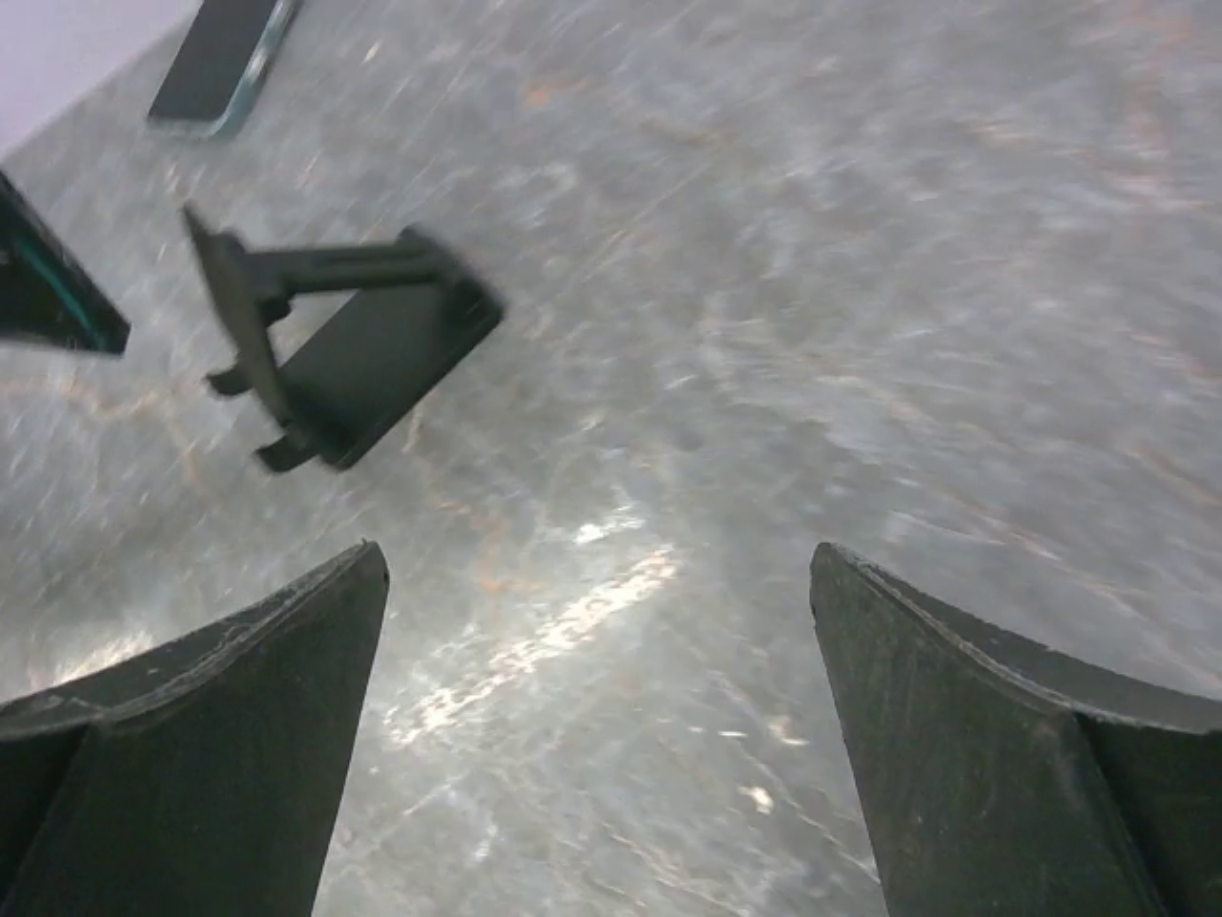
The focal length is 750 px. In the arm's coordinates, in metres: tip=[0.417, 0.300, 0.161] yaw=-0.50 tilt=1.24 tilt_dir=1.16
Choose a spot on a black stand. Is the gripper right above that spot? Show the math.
Black stand: pixel (422, 314)
Where the gripper would land: (700, 646)
Gap right in the picture: about -0.126 m
Gap up in the picture: about 0.162 m
Picture right, in the arm's axes = (cos(yaw), sin(yaw)) = (cos(-0.50), sin(-0.50)) = (0.878, -0.479)
Picture up, in the arm's axes = (-sin(yaw), cos(yaw)) = (0.479, 0.878)
Move = gap right * picture right + gap up * picture up = -0.126 * (0.878, -0.479) + 0.162 * (0.479, 0.878) = (-0.033, 0.203) m
Goal = tip + move = (0.417, 0.300) + (-0.033, 0.203) = (0.384, 0.503) m
Length of the move = sqrt((-0.033)^2 + 0.203^2) = 0.206 m
Lined up (within 0.02 m)? 0.206 >= 0.02, so no
